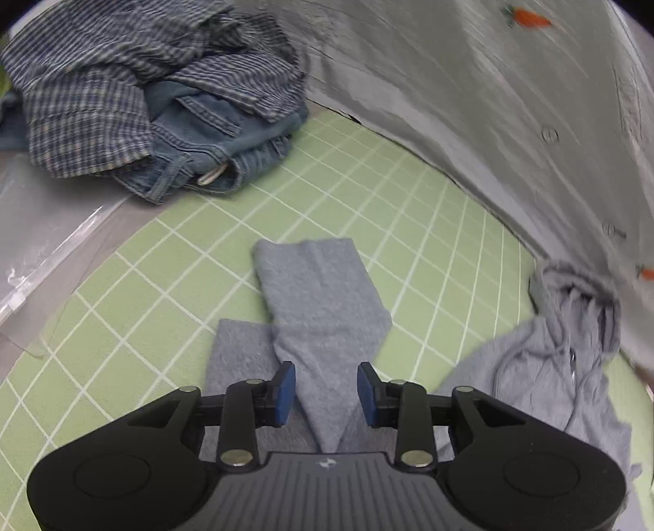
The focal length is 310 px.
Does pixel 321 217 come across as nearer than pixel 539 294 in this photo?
Yes

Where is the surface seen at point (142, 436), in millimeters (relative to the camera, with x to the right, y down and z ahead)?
(-46, 35, 61)

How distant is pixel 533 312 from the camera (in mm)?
346

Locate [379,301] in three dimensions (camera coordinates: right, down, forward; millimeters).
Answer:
(47, 4, 264)

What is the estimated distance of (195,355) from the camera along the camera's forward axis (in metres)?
0.19

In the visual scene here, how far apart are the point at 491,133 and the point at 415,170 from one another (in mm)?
145

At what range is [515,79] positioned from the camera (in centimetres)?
28.4

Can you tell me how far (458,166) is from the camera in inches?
16.39

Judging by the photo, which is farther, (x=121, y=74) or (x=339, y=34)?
(x=339, y=34)

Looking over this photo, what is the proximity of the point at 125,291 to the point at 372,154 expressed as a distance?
1.151 feet

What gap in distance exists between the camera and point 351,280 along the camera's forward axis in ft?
0.87

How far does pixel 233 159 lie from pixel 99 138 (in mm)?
130

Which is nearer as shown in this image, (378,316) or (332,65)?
(378,316)

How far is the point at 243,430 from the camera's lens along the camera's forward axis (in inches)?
2.74

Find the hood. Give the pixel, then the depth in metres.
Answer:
(572, 310), 0.376 metres

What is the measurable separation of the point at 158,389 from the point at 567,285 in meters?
0.56

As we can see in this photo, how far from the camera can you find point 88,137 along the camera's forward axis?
0.566ft

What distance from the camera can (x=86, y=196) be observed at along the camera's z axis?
0.21 m
